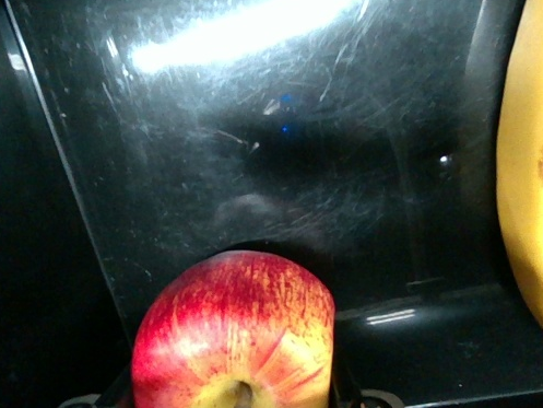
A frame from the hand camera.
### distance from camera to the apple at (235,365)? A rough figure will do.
12 centimetres

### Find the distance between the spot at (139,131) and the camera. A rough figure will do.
16 centimetres

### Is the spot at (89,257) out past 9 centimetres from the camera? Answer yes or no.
yes

